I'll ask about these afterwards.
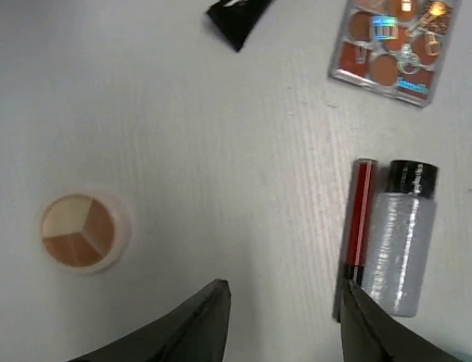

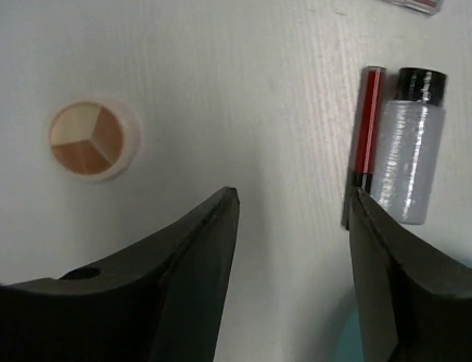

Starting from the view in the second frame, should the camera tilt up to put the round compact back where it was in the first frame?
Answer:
Yes
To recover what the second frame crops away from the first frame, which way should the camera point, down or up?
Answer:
Up
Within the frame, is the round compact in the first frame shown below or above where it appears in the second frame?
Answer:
Below
